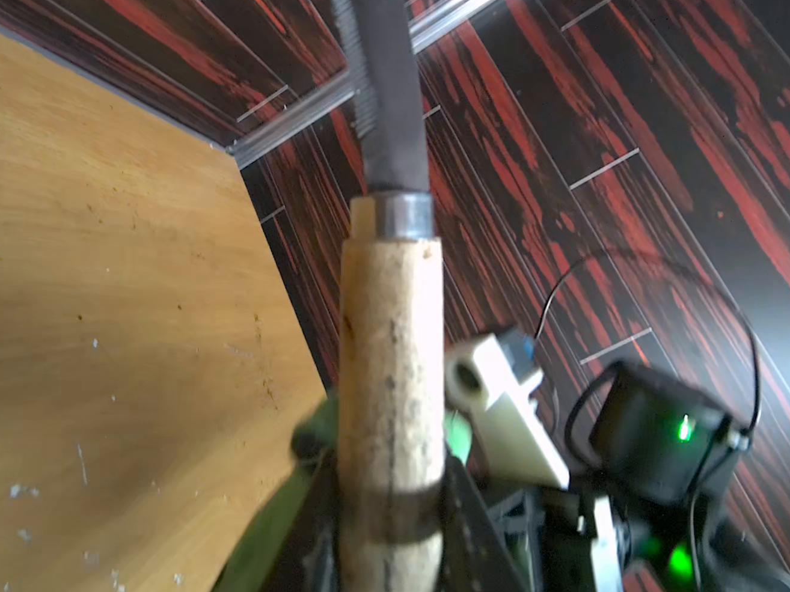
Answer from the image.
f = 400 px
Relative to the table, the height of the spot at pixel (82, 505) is 0.0 cm.
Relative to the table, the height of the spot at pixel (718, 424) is 38.4 cm.
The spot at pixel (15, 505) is 0.0 cm above the table.
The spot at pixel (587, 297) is 42.3 cm above the table.
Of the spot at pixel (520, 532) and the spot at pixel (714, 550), the spot at pixel (714, 550) is higher.
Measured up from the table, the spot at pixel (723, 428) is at 38.5 cm.
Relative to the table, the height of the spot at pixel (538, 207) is 42.4 cm.
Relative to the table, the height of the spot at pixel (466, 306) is 25.5 cm.
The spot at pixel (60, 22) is 2.8 cm above the table.
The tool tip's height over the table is 26.7 cm.
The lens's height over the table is 30.9 cm.
